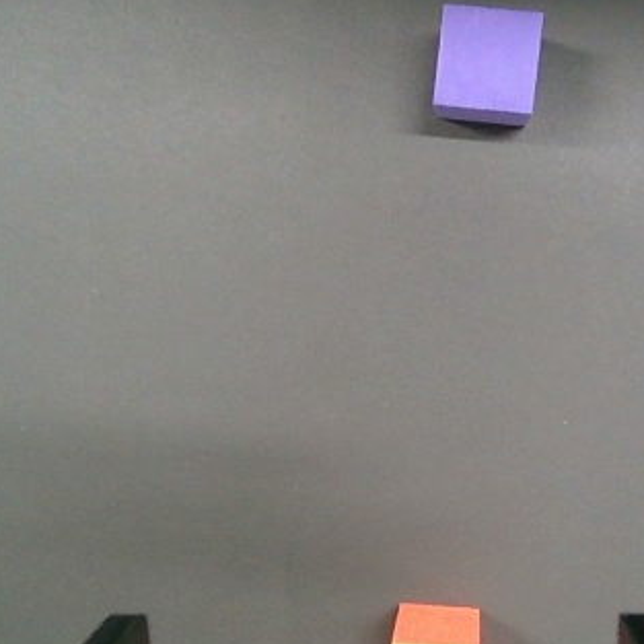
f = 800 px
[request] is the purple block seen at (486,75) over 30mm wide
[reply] Yes
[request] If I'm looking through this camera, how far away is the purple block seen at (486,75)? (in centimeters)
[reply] 48cm
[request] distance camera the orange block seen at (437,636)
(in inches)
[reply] 22in
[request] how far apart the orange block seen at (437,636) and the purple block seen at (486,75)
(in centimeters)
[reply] 37cm
